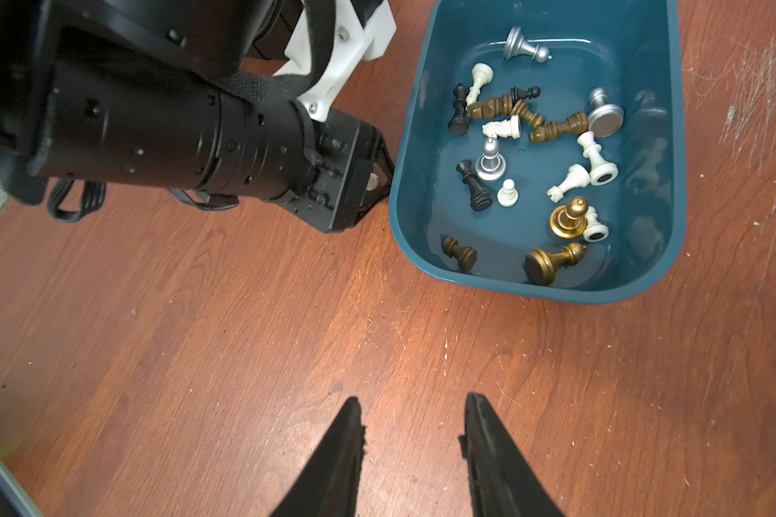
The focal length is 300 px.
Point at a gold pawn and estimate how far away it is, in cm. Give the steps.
Pixel: (544, 262)
Endpoints: (526, 269), (579, 260)
Size in the image = sqrt((579 - 526)**2 + (269 - 260)**2) = 54 px
Physical size ~ 3.8 cm
Distance from the camera = focal length * physical size / size in the image = 300 * 3.8 / 54 = 21.1 cm
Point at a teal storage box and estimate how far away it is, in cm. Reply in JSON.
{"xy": [604, 23], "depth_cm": 25.0}
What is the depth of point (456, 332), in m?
0.229
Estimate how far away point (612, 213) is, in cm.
22.5
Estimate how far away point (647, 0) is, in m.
0.213
